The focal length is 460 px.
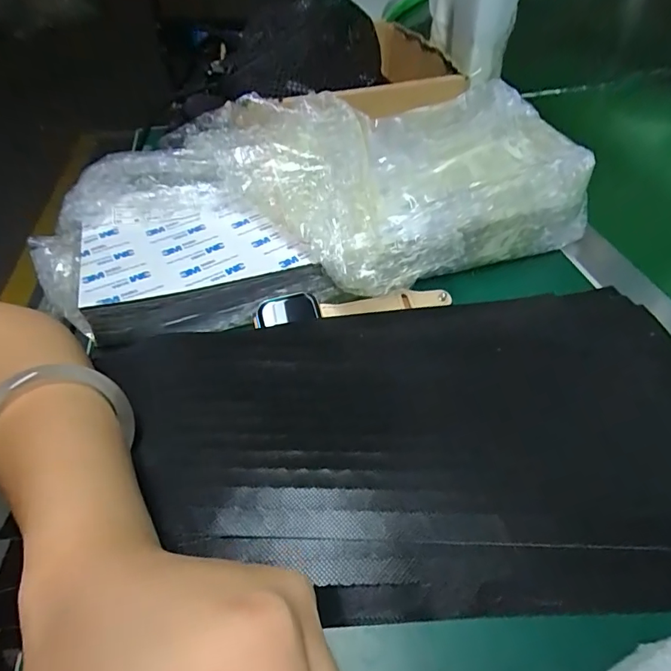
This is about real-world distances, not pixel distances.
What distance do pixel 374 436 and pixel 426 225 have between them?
0.503 ft

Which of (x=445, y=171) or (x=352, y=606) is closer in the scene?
(x=352, y=606)

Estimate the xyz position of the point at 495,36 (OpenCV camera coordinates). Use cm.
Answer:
(15.3, -28.5, 44.2)

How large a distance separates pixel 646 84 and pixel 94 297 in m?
0.813

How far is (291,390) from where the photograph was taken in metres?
0.323

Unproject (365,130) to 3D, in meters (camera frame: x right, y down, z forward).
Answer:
(0.021, -0.144, 0.325)

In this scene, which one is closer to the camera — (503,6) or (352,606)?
(352,606)

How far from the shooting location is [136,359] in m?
0.296

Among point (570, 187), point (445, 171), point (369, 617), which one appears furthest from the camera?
point (445, 171)

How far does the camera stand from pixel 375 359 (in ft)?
1.045

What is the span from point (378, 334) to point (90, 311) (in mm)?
176

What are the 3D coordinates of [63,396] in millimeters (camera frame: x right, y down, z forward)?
(-121, 27, 206)

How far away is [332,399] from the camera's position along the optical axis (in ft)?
1.080

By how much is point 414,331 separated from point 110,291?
19.2 centimetres

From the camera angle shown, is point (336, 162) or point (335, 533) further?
point (336, 162)

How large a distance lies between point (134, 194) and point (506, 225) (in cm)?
26.4

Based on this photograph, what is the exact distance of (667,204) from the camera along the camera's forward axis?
0.768 m

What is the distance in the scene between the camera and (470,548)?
0.657 feet

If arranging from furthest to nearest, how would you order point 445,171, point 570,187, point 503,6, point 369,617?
point 503,6, point 445,171, point 570,187, point 369,617

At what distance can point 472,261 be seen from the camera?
1.073 ft

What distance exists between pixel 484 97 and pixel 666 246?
1.955 feet

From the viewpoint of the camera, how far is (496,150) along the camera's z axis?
336 millimetres

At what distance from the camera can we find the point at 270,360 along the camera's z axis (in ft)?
1.009
